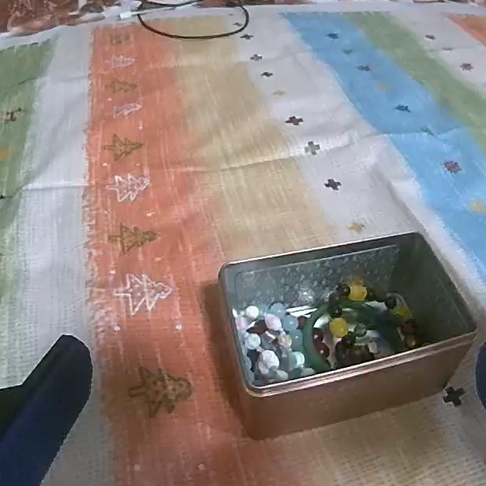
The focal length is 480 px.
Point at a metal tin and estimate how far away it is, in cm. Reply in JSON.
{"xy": [401, 262], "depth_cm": 33.2}
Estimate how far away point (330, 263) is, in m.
0.318
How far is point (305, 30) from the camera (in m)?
0.725
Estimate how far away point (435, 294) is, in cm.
30.7
